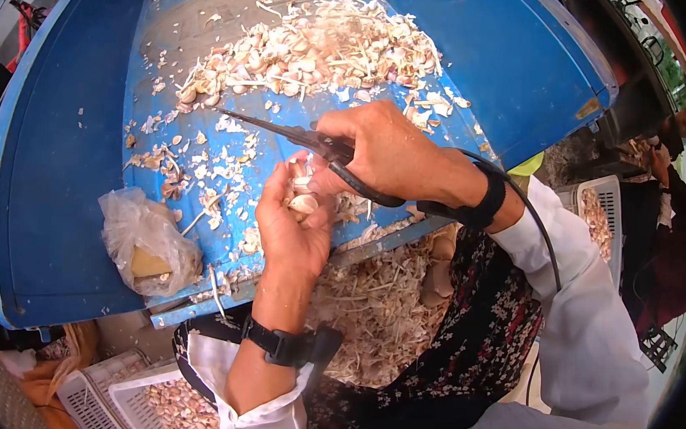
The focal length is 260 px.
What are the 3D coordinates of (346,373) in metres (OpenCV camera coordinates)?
(0.018, 0.442, 0.621)

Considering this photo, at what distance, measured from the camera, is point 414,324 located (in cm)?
59.8

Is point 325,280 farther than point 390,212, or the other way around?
point 325,280

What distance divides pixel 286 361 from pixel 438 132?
37.4cm

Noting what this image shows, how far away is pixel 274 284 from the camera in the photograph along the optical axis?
0.760ft

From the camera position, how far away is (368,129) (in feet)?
0.603

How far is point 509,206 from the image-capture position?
0.612 ft

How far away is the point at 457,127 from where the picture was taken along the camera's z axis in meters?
0.377

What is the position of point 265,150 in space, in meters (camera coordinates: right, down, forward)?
(-0.106, -0.088, 0.338)

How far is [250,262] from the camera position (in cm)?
30.8

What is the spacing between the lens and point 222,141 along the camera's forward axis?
0.338 m

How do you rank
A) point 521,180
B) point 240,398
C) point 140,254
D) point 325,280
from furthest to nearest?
point 521,180
point 325,280
point 140,254
point 240,398

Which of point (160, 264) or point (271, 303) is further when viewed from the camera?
point (160, 264)

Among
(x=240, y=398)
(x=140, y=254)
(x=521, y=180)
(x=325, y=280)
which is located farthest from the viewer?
(x=521, y=180)

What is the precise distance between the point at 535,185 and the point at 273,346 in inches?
11.68

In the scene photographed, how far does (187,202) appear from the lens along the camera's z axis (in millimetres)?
316

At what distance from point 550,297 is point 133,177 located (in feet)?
1.940

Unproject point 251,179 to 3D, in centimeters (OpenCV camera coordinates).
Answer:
(-12.2, -4.6, 32.9)

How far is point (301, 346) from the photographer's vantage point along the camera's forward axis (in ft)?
0.790

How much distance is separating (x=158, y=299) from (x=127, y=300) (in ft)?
0.161

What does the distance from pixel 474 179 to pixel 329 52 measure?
1.011ft

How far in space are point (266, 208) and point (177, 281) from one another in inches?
6.14

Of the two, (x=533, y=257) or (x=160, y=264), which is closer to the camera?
(x=533, y=257)
